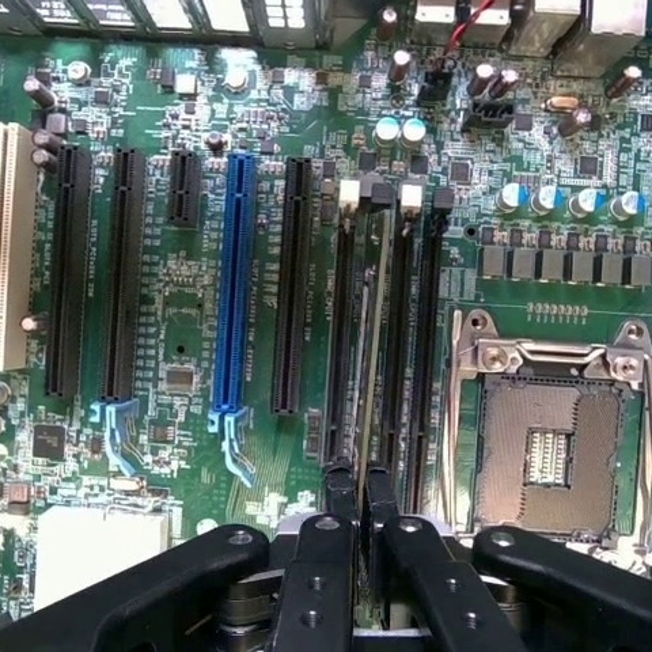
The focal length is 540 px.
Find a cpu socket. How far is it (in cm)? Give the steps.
Position in the image: (552, 450)
Endpoints: (483, 451), (613, 460)
Apparent size = √((613 - 483)² + (460 - 451)²) = 130 px
Physical size ≈ 4.7 cm
Depth = focal length × physical size / apparent size = 540 × 4.7 / 130 = 19.5 cm
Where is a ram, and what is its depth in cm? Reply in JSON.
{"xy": [368, 341], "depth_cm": 18.9}
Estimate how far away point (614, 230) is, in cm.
19.1
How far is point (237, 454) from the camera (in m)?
0.196
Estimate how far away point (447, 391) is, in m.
0.191
